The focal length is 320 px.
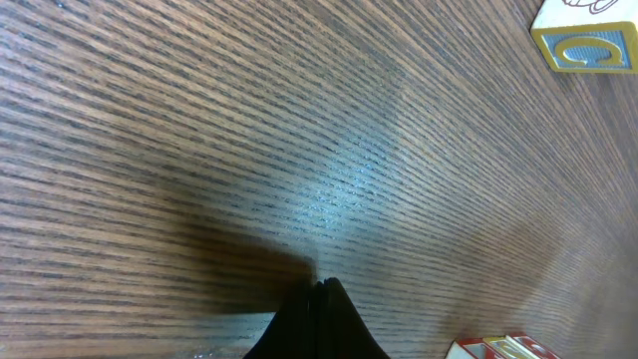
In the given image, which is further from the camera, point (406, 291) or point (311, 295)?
point (406, 291)

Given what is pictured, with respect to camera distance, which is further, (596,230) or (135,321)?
(596,230)

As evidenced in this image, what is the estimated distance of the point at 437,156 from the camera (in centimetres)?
11.1

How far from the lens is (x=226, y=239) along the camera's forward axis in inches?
3.11

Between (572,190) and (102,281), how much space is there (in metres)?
0.223

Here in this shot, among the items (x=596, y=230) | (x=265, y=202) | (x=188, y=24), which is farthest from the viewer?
(x=596, y=230)

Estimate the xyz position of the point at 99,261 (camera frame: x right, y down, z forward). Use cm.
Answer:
(-4.5, 1.7, 6.6)

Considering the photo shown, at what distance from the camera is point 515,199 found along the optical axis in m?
0.151

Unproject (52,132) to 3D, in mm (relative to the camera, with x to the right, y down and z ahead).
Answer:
(-47, -8, 56)

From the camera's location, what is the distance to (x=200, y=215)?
74 millimetres

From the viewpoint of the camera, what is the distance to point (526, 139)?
0.139 metres

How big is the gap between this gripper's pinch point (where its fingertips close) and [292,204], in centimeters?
2.9

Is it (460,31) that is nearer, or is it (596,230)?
(460,31)

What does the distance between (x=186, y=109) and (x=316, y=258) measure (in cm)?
5.5

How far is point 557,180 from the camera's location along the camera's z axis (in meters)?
0.169

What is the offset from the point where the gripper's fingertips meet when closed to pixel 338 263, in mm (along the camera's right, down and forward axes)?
(7, -7, 7)

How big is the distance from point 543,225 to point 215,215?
17.9 cm

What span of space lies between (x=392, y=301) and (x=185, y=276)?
7.9cm

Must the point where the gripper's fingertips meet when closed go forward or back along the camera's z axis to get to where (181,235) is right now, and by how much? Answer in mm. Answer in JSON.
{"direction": "back", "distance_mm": 22}

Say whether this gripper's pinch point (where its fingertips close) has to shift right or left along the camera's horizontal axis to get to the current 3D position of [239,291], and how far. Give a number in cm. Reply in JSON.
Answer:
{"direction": "left", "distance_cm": 2.0}

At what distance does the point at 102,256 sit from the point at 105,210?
10 mm

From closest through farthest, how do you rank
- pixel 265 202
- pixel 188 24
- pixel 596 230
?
pixel 188 24
pixel 265 202
pixel 596 230

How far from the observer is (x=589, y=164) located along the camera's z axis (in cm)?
18.4

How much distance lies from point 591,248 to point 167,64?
296 millimetres

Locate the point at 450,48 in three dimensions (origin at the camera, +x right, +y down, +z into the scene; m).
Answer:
(0.040, -0.041, 0.099)

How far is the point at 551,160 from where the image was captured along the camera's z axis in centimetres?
15.8

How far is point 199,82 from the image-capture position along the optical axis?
0.214 feet
